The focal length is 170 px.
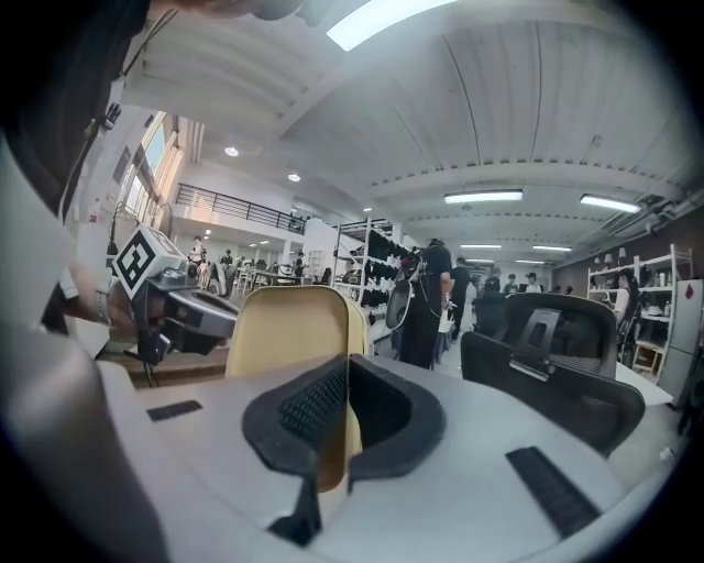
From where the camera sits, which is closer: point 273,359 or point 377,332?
point 273,359

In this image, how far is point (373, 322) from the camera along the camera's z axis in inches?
94.32

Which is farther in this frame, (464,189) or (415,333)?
(464,189)

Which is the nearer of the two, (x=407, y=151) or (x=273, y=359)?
(x=273, y=359)

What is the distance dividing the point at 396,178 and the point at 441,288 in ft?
7.089

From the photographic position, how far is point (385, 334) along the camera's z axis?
2921mm

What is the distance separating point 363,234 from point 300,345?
2521 mm

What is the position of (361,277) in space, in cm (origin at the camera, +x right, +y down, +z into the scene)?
(13.3, 2.9, 241.1)

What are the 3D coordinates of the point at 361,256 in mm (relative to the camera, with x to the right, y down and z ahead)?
(130, -271, 2354)

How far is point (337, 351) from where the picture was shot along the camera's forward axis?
12.0 cm

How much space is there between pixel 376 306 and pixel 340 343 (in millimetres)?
2477

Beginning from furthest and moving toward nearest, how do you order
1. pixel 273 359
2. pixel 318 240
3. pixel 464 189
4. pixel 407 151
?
pixel 318 240, pixel 464 189, pixel 407 151, pixel 273 359

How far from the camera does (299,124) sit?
1.578m

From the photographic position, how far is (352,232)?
254.9cm

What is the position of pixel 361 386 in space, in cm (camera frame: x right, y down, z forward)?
(0.6, 7.0, 9.3)

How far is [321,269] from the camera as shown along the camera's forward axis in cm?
622.1

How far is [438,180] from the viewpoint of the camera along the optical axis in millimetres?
2214

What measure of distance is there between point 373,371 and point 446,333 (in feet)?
6.590

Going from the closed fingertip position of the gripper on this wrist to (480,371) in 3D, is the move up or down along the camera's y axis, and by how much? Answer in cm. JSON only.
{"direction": "down", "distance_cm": 23.2}

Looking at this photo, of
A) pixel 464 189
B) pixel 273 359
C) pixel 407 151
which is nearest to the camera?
pixel 273 359

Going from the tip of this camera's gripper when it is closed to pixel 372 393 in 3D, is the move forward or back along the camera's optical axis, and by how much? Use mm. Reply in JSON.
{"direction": "back", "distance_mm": 24}

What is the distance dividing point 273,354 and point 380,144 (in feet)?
8.385

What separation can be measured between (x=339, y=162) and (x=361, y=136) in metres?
0.654

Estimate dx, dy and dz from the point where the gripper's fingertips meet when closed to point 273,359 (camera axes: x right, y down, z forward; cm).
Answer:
(-5.9, 1.7, 1.6)

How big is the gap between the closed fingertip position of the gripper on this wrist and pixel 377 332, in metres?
2.875

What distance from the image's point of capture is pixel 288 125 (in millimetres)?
1474

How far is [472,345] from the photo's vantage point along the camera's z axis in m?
0.411
